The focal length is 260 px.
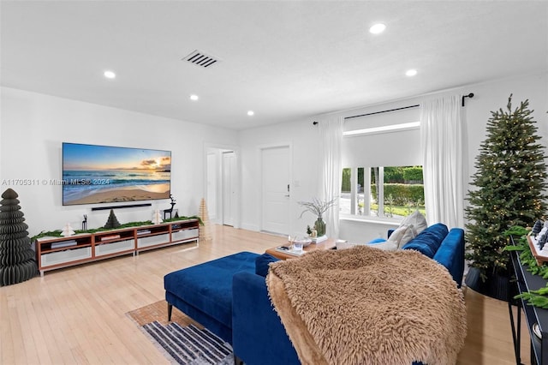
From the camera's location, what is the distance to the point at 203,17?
2037 mm

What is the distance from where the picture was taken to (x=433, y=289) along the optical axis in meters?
1.19

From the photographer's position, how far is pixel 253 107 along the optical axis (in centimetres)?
455

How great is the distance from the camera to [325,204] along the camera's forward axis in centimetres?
491

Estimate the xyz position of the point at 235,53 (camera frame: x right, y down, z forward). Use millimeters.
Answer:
(-381, -1288, 2611)

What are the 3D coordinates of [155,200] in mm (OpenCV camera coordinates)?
(-2259, 334, 4977)

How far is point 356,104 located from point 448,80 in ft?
4.38

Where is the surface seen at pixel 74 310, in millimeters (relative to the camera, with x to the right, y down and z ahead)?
(-1912, 1224, 2498)

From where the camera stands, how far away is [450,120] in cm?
363

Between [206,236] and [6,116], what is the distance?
3537mm

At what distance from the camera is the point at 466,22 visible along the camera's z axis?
211 centimetres

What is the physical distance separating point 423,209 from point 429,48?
8.24 feet

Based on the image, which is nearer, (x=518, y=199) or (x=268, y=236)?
(x=518, y=199)

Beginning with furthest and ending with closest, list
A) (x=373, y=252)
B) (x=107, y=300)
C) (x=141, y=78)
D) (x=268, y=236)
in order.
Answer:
(x=268, y=236)
(x=141, y=78)
(x=107, y=300)
(x=373, y=252)

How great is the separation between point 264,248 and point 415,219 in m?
2.81

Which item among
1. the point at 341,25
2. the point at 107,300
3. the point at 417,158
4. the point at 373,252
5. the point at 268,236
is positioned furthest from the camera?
the point at 268,236

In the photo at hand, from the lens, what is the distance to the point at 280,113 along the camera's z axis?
499 centimetres

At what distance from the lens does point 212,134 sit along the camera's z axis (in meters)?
6.02

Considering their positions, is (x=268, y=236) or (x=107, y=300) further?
(x=268, y=236)

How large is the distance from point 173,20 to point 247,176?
4.63m

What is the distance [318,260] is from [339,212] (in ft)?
11.4

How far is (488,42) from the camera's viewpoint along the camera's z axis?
2.42 m

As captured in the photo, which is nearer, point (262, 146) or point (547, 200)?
point (547, 200)
